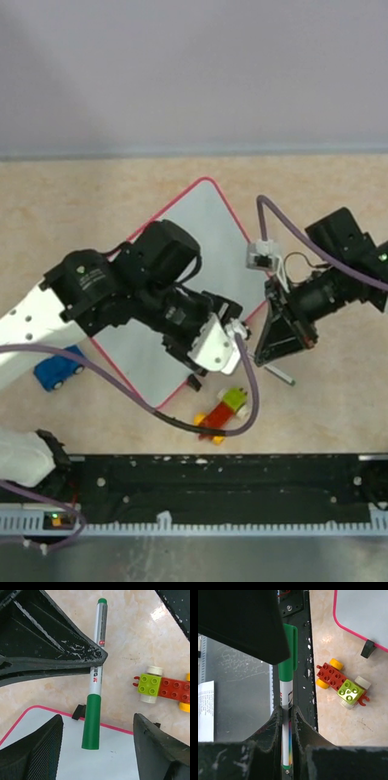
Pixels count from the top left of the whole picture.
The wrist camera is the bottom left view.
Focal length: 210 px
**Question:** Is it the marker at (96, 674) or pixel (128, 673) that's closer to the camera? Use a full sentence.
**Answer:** From the camera's viewpoint, the closer of the marker at (96, 674) and pixel (128, 673) is the marker at (96, 674).

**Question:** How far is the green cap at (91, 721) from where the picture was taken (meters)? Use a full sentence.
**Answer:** The estimated depth of the green cap at (91, 721) from the camera is 0.155 m.

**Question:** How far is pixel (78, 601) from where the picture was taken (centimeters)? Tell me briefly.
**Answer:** Measured from the camera, pixel (78, 601) is 42.5 cm away.

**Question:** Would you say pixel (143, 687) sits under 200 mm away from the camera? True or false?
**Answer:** false

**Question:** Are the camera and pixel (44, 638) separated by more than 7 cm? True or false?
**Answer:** true

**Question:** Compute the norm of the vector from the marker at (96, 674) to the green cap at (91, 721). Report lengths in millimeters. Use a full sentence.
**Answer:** The actual distance between the marker at (96, 674) and the green cap at (91, 721) is close to 38 mm.

